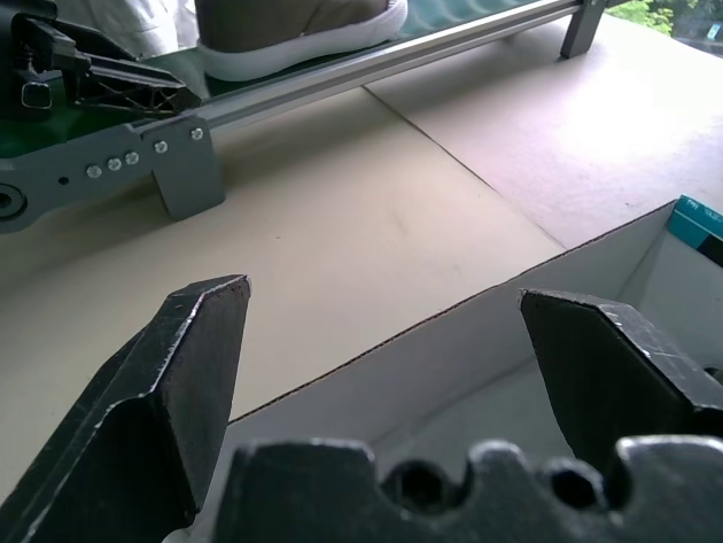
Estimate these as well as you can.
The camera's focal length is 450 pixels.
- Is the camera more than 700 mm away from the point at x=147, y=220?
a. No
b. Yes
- a.
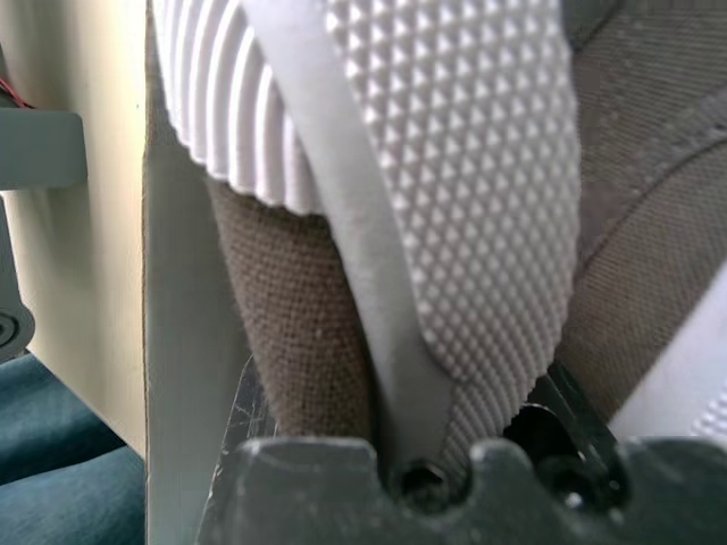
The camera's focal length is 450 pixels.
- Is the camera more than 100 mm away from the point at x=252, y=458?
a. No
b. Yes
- a.
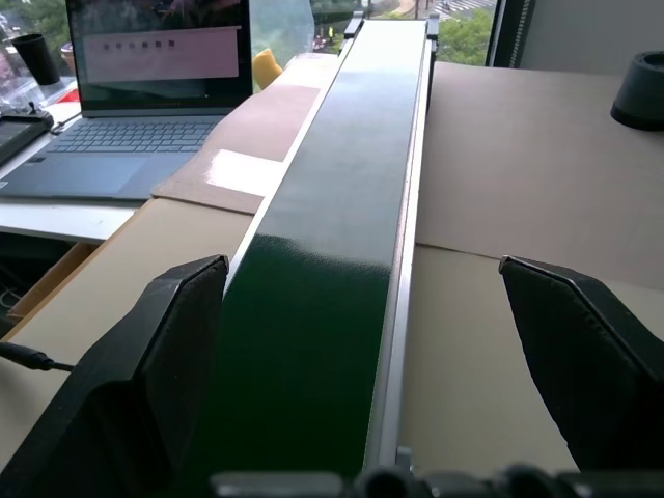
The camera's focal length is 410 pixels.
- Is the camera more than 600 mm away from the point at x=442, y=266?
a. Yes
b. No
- b.
